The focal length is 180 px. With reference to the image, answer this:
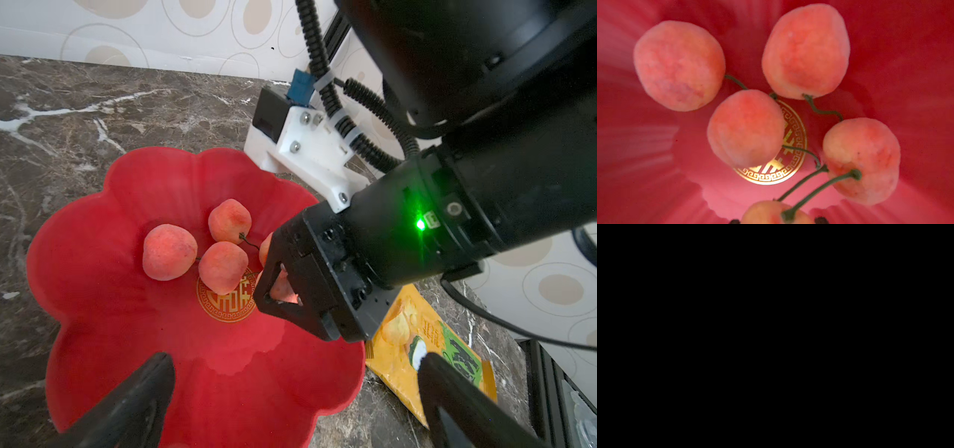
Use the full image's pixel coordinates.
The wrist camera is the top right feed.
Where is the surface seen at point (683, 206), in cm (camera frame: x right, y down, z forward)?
(-6.8, 6.6, 13.4)

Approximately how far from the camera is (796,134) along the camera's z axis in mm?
123

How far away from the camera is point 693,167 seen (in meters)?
0.137

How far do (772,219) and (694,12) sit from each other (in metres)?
0.108

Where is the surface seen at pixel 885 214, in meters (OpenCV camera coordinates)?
(0.069, 0.060, 0.111)

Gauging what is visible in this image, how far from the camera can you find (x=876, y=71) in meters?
0.102

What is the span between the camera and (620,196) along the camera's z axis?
12.0 centimetres

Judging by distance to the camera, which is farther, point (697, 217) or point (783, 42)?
point (697, 217)

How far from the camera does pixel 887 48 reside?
9.3 cm

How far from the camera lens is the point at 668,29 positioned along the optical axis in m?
0.085

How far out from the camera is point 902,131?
100 mm

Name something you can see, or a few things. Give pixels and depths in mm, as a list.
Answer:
- gold emblem [772, 176]: 131 mm
- fruit bowl [601, 102]: 108 mm

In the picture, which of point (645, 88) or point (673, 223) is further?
point (673, 223)

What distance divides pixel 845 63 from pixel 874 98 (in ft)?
0.131

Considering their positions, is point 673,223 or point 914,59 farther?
point 673,223

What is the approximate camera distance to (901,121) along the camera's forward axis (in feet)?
0.328

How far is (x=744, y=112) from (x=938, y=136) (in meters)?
0.094

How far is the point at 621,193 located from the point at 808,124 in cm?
13.1
